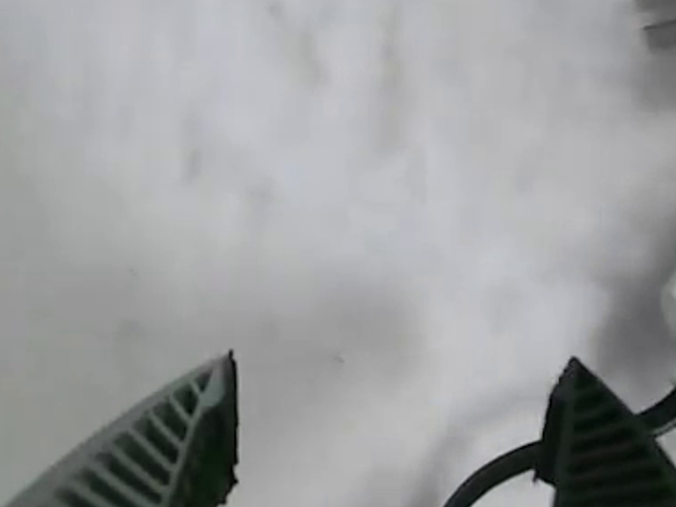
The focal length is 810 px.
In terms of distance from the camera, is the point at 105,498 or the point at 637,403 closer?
the point at 105,498

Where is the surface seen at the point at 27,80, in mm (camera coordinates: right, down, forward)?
(-71, -40, 182)

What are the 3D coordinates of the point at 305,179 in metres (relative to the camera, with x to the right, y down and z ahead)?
(-0.007, -0.016, 0.170)

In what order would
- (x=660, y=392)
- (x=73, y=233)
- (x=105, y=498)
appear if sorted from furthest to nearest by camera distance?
(x=73, y=233)
(x=660, y=392)
(x=105, y=498)

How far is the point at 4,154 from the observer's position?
0.596 feet

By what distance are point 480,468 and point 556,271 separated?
0.134 ft

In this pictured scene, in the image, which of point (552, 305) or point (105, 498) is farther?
point (552, 305)

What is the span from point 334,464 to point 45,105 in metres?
0.102

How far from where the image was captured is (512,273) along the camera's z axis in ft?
0.534

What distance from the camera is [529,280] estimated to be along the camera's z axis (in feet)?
0.532

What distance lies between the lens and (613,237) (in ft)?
0.526

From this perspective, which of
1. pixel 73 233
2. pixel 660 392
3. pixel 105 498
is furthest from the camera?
pixel 73 233

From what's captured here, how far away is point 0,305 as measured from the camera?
0.179 metres

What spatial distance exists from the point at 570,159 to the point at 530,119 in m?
0.011

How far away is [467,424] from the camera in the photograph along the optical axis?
0.530 ft

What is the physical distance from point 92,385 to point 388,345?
64mm

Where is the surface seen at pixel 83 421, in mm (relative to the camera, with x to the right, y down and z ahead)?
(-55, 36, 173)

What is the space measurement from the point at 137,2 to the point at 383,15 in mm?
56

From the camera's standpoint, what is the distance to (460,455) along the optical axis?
0.161 metres

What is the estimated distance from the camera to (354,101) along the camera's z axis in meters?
0.170

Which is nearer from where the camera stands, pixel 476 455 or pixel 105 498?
pixel 105 498

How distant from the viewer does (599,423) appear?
0.360 feet

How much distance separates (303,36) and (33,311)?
85mm
